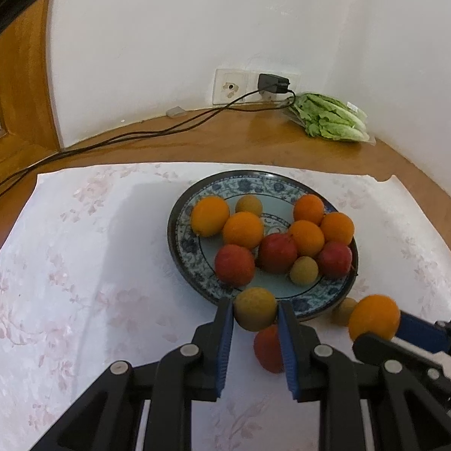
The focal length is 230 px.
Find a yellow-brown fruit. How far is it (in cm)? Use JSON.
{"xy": [254, 307], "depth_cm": 11.2}
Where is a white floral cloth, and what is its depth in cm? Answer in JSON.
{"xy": [73, 271], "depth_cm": 15.6}
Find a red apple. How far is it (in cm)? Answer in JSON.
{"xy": [267, 349], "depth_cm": 13.7}
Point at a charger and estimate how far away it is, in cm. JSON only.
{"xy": [274, 83], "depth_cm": 43.2}
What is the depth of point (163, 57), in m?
0.30
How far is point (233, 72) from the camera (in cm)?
41.0
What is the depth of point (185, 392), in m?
0.06
